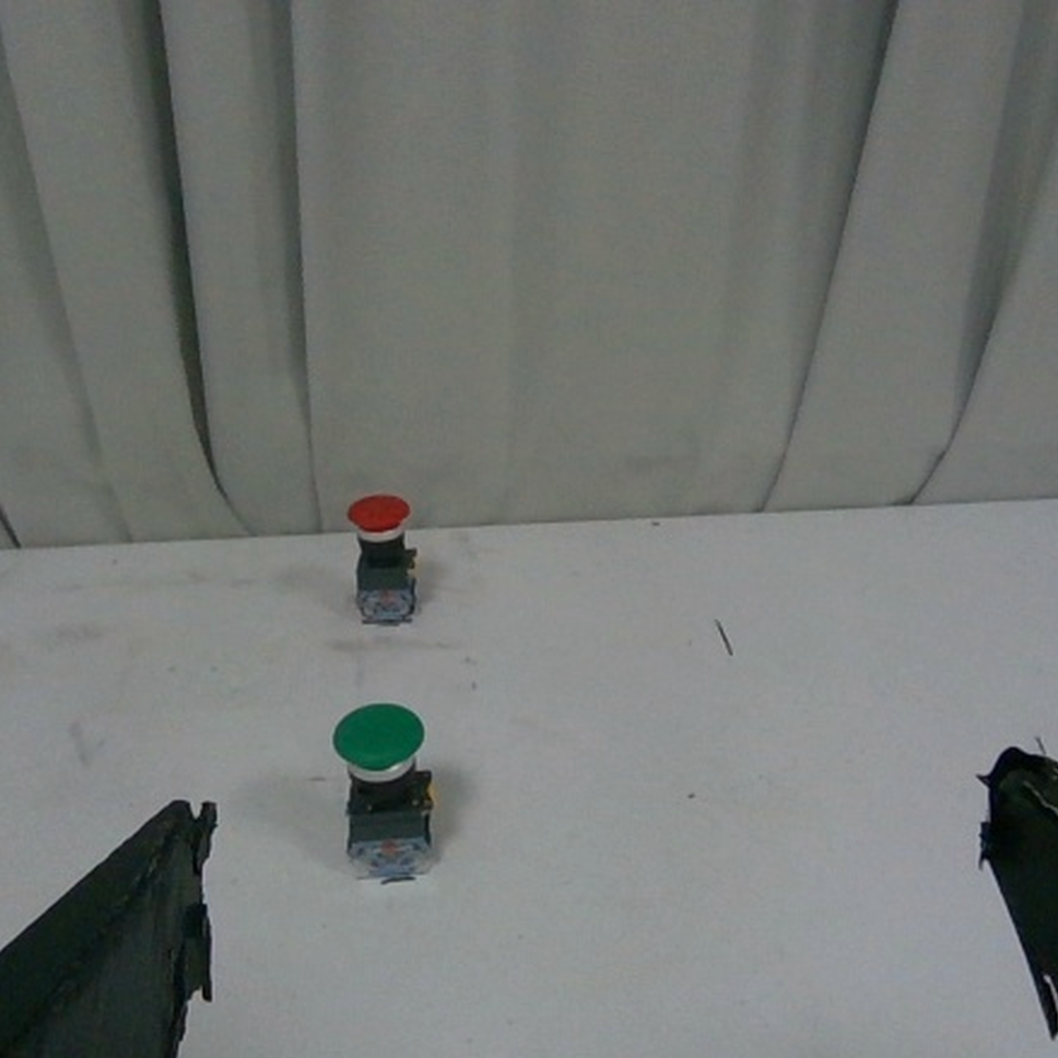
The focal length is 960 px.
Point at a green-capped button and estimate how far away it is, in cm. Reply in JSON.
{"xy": [379, 736], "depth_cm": 40.4}
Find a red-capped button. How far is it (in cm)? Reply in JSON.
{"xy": [379, 512], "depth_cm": 58.7}
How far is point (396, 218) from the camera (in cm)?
58.0
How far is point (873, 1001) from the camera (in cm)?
37.5
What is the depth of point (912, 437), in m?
0.69
